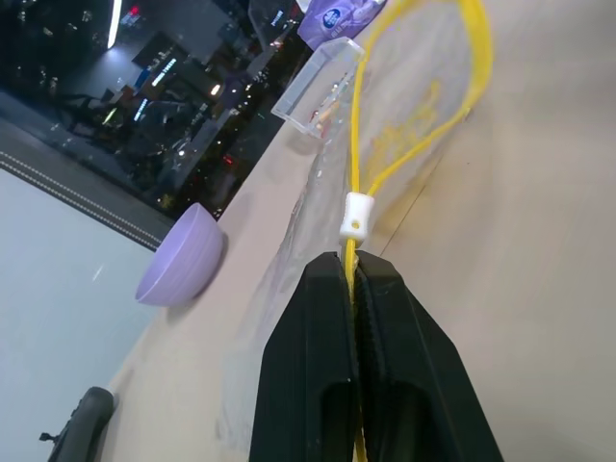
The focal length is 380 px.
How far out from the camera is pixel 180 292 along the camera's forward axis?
1.269 feet

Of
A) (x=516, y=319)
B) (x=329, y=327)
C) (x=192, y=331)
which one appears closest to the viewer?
(x=329, y=327)

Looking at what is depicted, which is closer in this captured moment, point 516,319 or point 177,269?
point 516,319

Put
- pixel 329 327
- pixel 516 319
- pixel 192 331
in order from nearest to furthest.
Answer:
pixel 329 327
pixel 516 319
pixel 192 331

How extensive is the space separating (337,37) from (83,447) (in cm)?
55.5

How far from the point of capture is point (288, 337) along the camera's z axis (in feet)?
0.220

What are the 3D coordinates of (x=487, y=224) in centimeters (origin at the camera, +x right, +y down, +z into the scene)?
(7.2, -0.3, 15.5)

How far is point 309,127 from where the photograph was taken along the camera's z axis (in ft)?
1.341

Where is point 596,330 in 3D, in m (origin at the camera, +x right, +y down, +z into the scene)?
(0.079, 0.027, 0.104)

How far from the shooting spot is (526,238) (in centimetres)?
13.8

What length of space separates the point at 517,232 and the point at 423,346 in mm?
100

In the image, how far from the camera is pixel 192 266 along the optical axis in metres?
0.382

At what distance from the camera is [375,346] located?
64 millimetres

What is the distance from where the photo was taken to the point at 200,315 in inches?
14.66

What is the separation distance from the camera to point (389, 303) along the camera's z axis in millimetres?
71

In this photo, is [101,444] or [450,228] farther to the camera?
[101,444]

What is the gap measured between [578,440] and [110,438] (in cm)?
43.7

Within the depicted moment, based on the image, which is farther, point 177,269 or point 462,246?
point 177,269

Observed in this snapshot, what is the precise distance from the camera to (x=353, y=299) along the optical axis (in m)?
0.080

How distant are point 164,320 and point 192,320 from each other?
11.5cm

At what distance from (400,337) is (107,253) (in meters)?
0.691

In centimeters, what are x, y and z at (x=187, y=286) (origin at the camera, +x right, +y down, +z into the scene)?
(-12.4, 5.5, 38.7)
